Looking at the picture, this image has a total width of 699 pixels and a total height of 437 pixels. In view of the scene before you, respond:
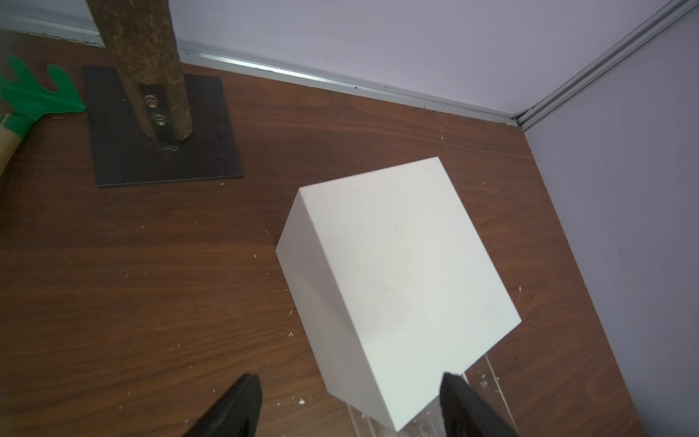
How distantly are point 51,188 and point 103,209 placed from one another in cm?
4.5

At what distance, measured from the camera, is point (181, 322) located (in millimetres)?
244

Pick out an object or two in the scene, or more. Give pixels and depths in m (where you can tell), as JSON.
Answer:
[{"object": "green toy rake", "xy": [33, 97]}, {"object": "dark plate", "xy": [161, 127], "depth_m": 0.272}]

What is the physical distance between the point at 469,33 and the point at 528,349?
1.696ft

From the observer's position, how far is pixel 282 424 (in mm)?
244

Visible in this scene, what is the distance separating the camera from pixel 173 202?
0.281 meters

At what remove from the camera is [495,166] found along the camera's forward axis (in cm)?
57.5

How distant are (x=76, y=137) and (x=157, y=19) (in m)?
0.169

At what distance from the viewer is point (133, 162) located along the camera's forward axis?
0.278m

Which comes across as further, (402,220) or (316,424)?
(316,424)

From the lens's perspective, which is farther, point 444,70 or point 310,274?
point 444,70

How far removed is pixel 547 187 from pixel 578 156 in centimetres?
8.4

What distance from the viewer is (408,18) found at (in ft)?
1.321

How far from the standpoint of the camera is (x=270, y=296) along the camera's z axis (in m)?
0.285

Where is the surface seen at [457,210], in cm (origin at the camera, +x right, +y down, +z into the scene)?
(10.6, -0.6, 24.6)

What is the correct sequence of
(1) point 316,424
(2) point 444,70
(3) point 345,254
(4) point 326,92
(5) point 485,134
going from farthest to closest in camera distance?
1. (5) point 485,134
2. (2) point 444,70
3. (4) point 326,92
4. (1) point 316,424
5. (3) point 345,254

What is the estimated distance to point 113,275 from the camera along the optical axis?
0.237 metres

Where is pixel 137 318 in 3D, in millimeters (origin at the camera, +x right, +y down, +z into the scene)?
(-203, 90, 232)
